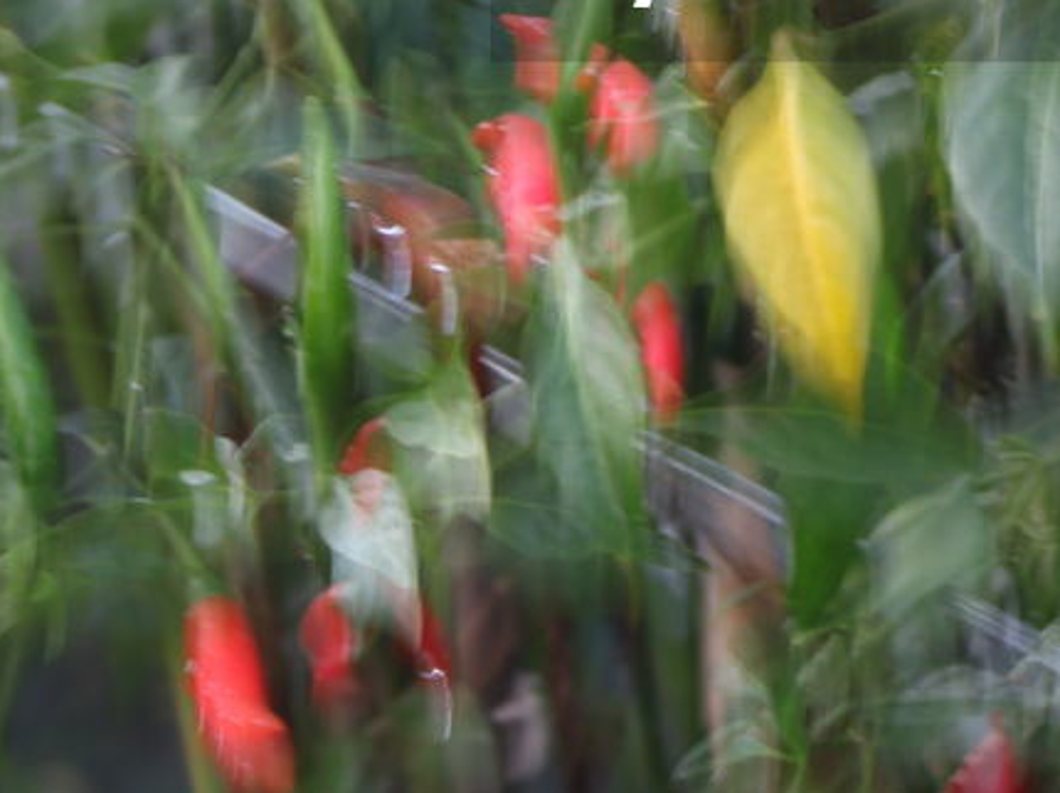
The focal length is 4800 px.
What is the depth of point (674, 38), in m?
1.20
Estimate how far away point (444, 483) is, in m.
1.13
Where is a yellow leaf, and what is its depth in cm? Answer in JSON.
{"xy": [804, 220], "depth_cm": 111.6}
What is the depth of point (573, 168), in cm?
116.8
